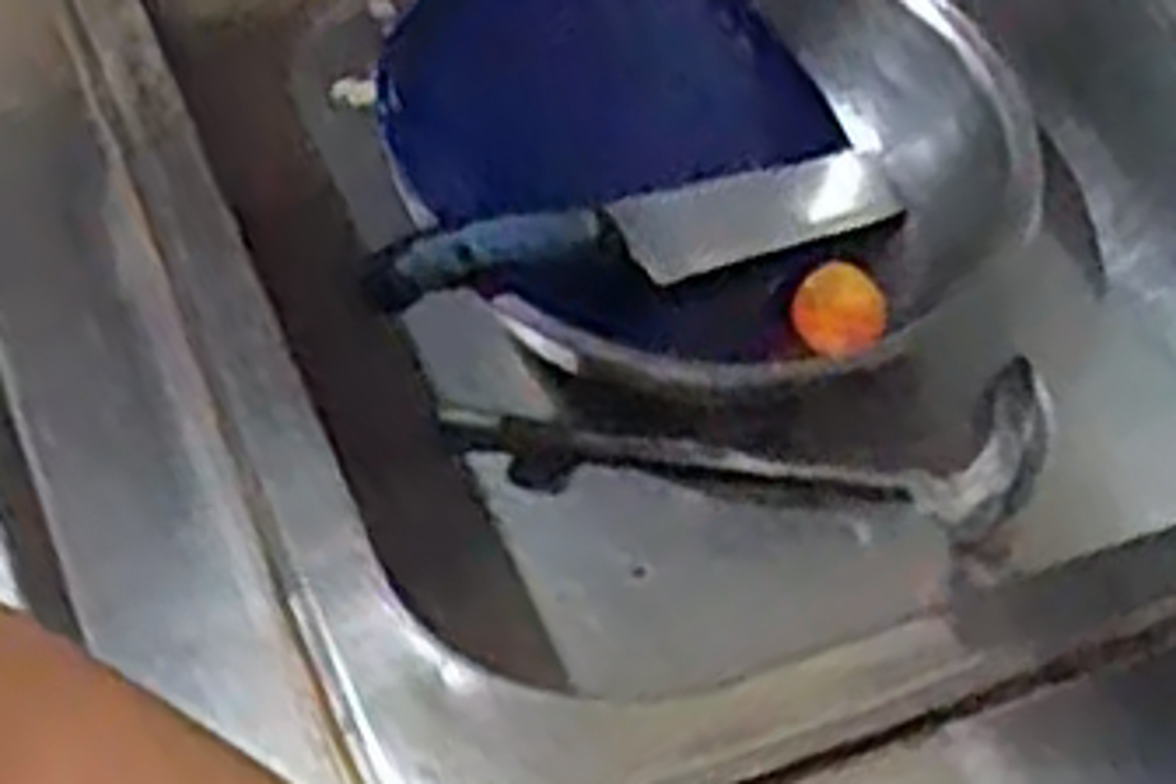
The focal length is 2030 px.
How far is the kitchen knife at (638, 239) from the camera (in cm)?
87.4
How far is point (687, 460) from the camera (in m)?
0.811
